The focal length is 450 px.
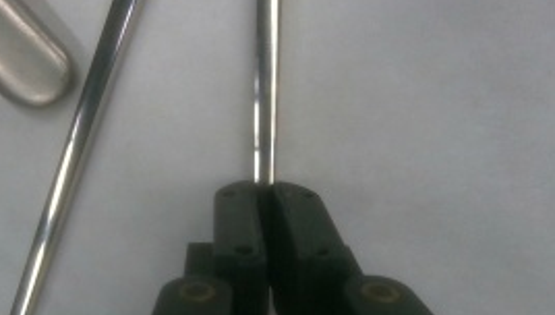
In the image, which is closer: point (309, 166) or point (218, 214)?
point (218, 214)

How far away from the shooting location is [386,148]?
0.11 meters

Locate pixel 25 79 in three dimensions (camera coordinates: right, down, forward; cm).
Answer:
(-5.7, -1.8, 9.7)

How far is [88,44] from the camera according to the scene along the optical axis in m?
0.10

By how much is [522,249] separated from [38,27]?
0.13m

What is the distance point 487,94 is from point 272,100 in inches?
1.97

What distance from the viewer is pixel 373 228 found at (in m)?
0.11

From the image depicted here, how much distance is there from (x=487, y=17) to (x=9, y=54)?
0.357 feet

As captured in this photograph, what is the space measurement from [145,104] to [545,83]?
93 mm

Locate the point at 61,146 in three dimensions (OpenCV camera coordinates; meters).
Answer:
(-0.052, -0.003, 0.102)

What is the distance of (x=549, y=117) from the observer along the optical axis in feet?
0.37

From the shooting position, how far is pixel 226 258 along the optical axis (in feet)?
0.22

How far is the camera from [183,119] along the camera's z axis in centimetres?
10.5

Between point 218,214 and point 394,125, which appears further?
point 394,125

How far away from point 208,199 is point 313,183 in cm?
2.6

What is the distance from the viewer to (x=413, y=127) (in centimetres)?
11.1

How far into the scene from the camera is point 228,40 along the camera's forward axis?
0.344ft

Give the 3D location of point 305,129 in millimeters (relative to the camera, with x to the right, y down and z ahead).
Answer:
(6, -6, 108)

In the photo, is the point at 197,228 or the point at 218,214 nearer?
the point at 218,214

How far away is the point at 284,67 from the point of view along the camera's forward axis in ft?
0.35

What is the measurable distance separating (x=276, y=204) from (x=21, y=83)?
64 millimetres
